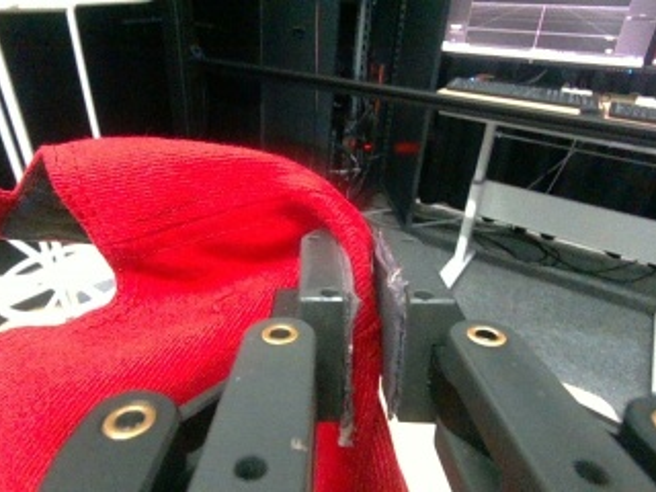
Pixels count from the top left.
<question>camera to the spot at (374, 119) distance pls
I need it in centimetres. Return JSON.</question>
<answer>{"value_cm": 214.6}</answer>
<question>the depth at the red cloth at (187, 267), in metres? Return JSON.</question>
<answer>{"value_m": 0.144}</answer>
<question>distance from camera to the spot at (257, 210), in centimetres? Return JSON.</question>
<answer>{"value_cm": 13.4}</answer>
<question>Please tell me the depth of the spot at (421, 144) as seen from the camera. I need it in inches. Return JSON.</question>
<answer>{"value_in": 67.5}</answer>
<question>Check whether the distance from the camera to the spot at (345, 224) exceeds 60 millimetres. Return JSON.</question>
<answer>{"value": true}</answer>
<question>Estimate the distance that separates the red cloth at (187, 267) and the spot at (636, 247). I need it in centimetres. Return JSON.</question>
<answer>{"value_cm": 180.5}</answer>
